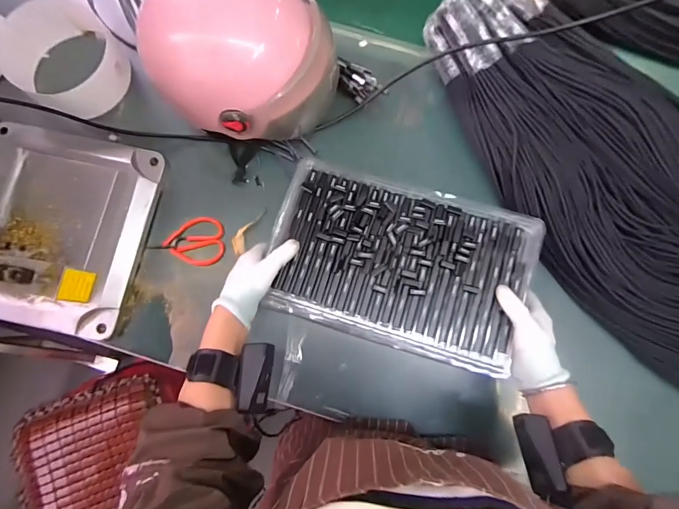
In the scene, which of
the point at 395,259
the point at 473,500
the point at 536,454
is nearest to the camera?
the point at 473,500

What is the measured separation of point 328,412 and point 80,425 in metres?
0.61

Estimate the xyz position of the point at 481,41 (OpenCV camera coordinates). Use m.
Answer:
(0.202, -0.301, 0.525)

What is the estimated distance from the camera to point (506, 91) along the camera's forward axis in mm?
526

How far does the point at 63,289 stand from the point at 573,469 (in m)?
0.63

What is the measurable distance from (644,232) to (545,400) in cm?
30.0

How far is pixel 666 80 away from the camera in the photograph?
58.7 cm

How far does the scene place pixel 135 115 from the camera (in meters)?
0.60

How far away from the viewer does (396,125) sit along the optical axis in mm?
586

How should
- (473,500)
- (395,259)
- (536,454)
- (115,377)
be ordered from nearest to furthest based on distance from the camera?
(473,500), (536,454), (395,259), (115,377)

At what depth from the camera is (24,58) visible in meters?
0.59

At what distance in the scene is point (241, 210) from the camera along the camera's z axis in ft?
2.46

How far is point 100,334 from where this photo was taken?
53.3 cm

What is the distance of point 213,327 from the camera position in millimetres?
416

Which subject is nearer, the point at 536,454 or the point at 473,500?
the point at 473,500

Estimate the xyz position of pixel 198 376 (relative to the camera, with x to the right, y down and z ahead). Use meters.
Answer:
(-0.148, 0.128, 0.389)

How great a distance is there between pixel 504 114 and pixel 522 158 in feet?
0.23

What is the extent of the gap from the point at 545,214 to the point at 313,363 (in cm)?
38.4

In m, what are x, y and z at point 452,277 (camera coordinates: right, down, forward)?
(0.146, 0.029, 0.477)

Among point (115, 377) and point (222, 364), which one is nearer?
point (222, 364)

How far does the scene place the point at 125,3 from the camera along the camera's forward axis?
647 millimetres

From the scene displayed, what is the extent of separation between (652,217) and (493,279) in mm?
261
